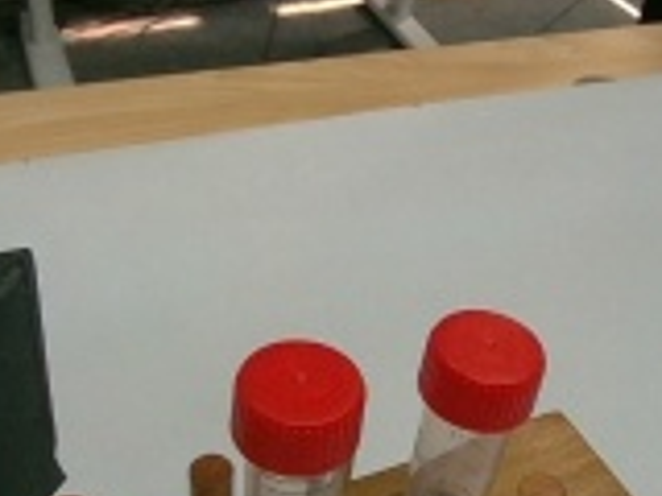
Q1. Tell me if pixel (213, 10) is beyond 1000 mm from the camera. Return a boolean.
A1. true

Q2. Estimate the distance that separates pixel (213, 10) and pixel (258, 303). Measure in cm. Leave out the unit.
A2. 171.8

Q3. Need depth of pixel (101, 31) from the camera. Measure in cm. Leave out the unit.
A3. 185.5

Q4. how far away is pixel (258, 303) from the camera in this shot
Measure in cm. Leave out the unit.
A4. 35.2

